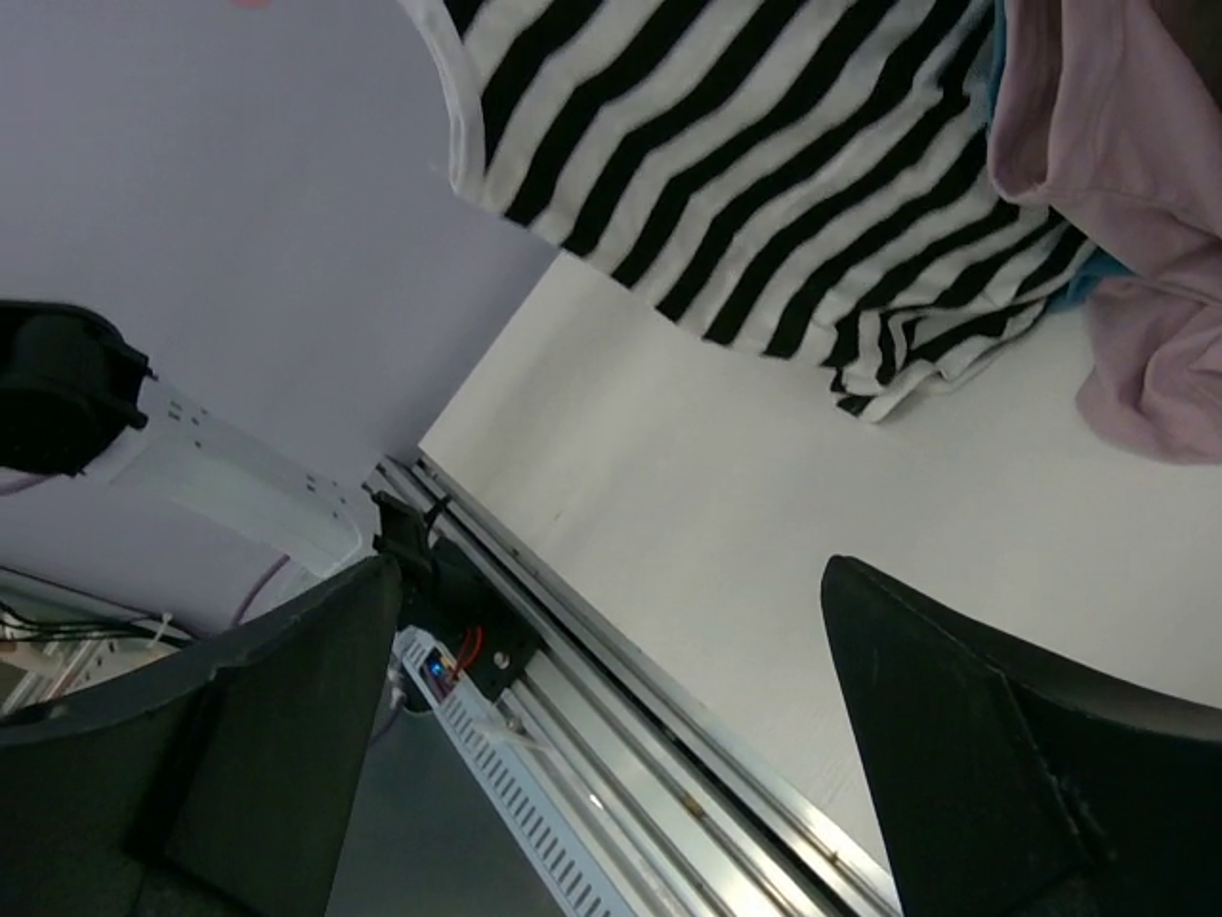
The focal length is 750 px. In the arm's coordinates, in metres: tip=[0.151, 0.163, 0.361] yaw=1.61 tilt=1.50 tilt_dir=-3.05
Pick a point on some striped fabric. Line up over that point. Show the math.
Striped fabric: pixel (766, 163)
Where the gripper would land: (1007, 823)
Offset right in the image ≈ 0.010 m (measured parallel to the ground, though from here the point appears left of the landing spot)
Offset up in the image ≈ 0.293 m
Image right, in the arm's axes = (cos(yaw), sin(yaw)) = (cos(1.61), sin(1.61)) = (-0.039, 0.999)
Image up, in the arm's axes = (-sin(yaw), cos(yaw)) = (-0.999, -0.039)
Move = offset right × image right + offset up × image up = 0.010 × (-0.039, 0.999) + 0.293 × (-0.999, -0.039) = (-0.293, -0.001) m
New position = tip + move = (0.151, 0.163) + (-0.293, -0.001) = (-0.142, 0.162) m
Distance to move = √((-0.293)² + (-0.001)²) = 0.293 m
Lined up before the move (within 0.02 m)? 0.293 ≥ 0.02, so no
